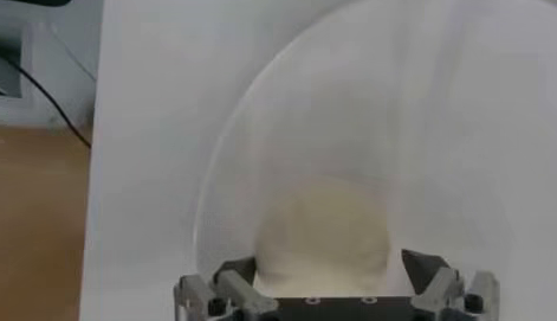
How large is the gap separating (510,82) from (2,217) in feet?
3.870

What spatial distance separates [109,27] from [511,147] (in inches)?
10.30

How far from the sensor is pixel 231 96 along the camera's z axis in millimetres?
246

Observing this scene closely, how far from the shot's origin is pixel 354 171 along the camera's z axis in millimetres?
243

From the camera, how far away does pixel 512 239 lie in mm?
246

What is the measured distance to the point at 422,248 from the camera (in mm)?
245

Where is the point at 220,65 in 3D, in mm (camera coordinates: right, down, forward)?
(-35, -58, 245)

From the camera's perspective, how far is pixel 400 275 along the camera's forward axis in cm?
25.3

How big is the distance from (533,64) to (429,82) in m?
0.067

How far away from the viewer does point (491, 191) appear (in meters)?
0.245

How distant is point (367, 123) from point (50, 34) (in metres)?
0.744

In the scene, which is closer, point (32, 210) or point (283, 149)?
point (283, 149)

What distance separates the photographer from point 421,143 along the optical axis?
243 millimetres

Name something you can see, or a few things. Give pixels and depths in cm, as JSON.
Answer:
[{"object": "white plate", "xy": [548, 160], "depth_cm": 24.3}]

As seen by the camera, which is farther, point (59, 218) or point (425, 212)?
point (59, 218)

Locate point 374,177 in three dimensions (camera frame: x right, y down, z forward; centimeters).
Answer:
(6.1, 1.0, 24.3)

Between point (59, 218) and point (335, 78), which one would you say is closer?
point (335, 78)

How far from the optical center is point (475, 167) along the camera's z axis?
0.801 feet
